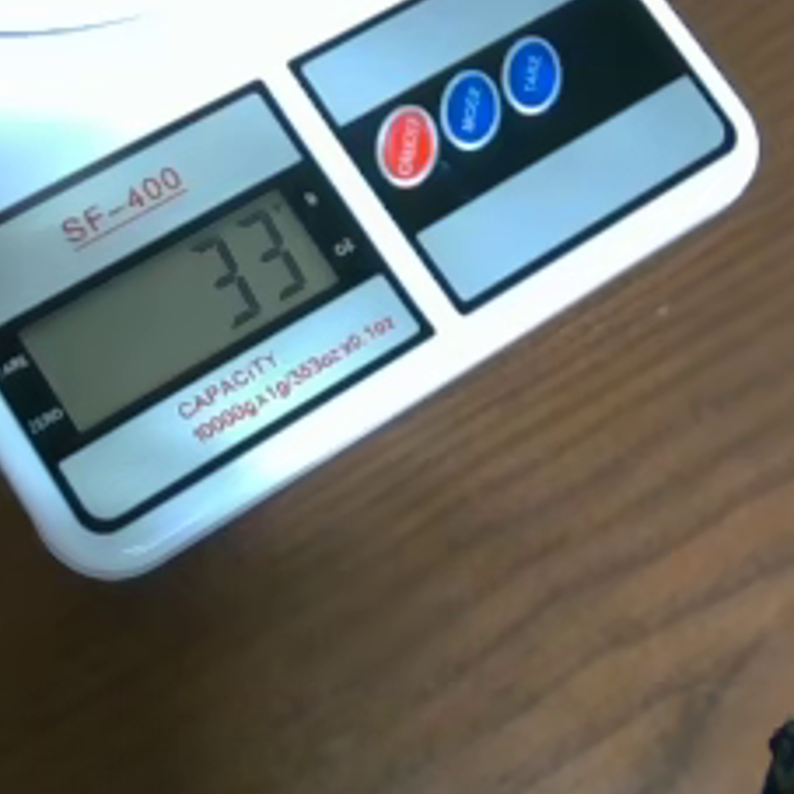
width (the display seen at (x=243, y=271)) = 0.019 m
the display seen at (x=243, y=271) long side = 0.051 m
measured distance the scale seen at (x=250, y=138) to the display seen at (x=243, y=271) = 0.025 m
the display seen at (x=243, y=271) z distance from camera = 0.191 m
